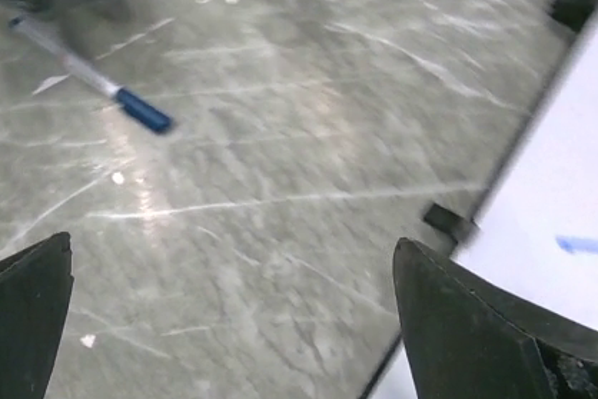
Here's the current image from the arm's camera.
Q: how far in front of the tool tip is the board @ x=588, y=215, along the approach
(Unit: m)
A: 0.082 m
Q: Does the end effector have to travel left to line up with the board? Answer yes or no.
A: No
